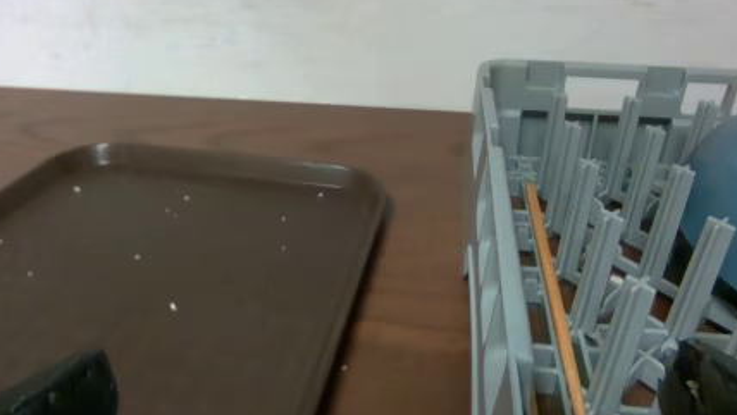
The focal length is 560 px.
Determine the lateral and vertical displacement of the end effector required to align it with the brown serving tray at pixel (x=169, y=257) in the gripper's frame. left by 14.9 cm; down by 13.3 cm
